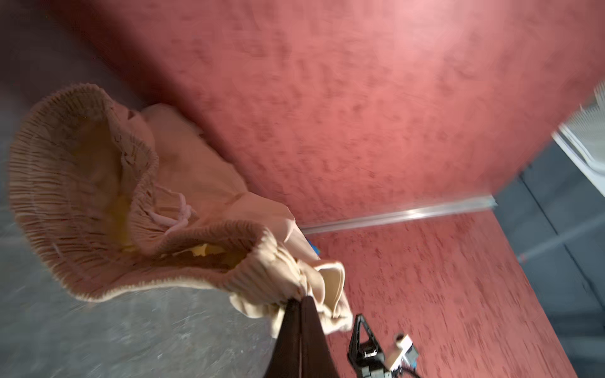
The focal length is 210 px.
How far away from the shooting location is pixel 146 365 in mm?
370

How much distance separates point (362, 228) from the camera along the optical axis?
1.021m

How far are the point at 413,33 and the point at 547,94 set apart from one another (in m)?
0.367

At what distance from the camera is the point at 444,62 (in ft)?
1.337

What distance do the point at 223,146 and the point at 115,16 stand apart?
308mm

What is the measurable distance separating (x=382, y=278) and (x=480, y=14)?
0.835m

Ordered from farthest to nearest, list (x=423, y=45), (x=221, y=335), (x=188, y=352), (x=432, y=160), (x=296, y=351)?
(x=432, y=160) > (x=221, y=335) > (x=188, y=352) > (x=423, y=45) > (x=296, y=351)

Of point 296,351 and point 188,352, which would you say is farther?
point 188,352

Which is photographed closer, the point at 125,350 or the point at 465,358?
the point at 125,350

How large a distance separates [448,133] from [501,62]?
0.585 ft

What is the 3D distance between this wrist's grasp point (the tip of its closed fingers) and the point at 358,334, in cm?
47.6

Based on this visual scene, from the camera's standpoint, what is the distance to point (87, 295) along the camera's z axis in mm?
140

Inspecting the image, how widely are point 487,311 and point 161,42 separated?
3.873 feet

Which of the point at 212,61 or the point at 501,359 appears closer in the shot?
the point at 212,61

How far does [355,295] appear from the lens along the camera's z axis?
0.900m

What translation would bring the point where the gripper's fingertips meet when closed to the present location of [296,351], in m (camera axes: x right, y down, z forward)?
(0.000, -0.004, -0.028)

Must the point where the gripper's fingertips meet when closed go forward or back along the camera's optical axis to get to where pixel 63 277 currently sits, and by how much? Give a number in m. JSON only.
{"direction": "forward", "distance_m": 0.051}

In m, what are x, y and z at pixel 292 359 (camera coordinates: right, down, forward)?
(-0.002, 0.047, 0.062)

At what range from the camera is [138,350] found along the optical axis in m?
0.362

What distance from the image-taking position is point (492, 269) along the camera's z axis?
0.795 m

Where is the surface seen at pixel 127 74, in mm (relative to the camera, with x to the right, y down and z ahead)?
(-345, -211, 423)

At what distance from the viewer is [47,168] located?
0.167 meters

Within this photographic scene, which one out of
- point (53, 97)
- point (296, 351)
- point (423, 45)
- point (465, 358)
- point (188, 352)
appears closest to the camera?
point (296, 351)

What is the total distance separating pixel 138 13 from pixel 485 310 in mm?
1210

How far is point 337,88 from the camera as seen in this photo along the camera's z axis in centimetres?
45.4

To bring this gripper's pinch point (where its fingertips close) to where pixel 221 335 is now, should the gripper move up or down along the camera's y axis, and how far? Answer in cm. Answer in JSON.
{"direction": "down", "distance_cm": 31.1}

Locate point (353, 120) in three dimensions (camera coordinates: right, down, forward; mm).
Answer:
(131, -154, 524)
